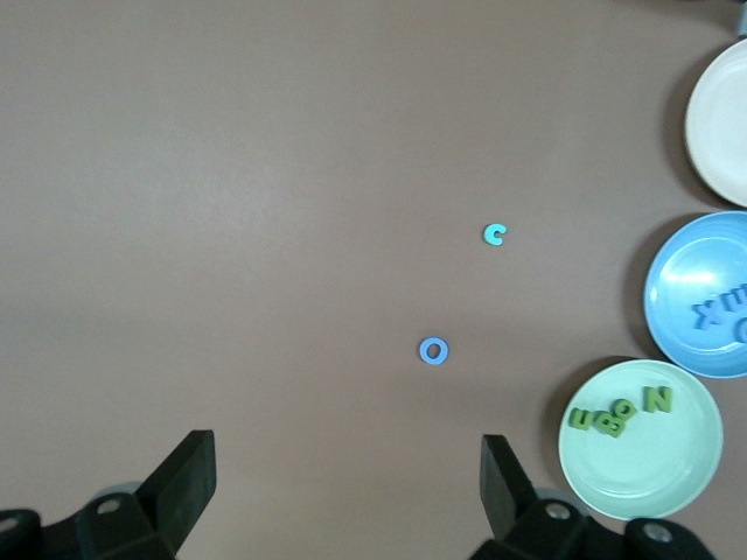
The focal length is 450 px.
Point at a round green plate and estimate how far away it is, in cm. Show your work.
Location: (639, 454)
Edge pixels: (558, 440), (723, 440)
Size in the image = 723 - 558 = 165 px
Real size ≈ 19.8 cm
Depth = focal length × real size / size in the image = 450 × 19.8 / 165 = 54.0 cm
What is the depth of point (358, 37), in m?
0.52
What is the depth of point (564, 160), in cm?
53.3
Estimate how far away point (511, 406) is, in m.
0.55
